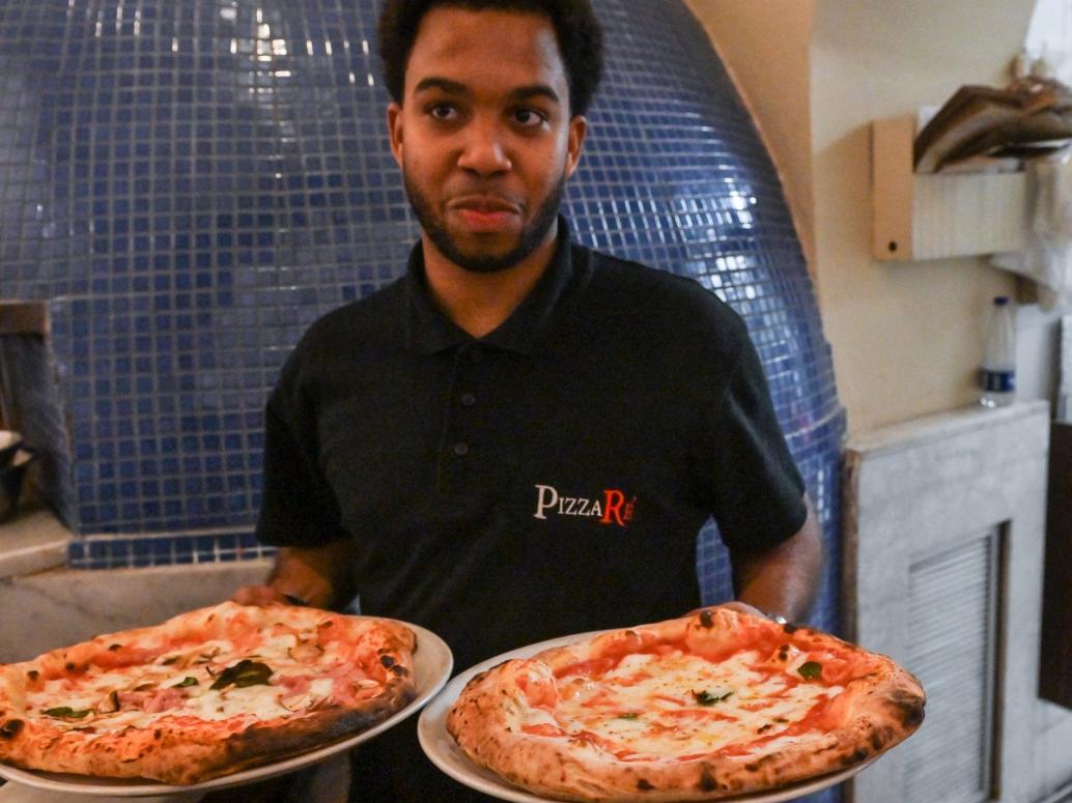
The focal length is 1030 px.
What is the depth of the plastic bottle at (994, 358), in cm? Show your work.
Opposite edges: (997, 296), (997, 407)
Physical span ≈ 38.4 cm
Span in the image = 407 - 296 = 111 px
Distance from the camera = focal length × physical span / span in the image = 1030 × 38.4 / 111 = 356.3 cm
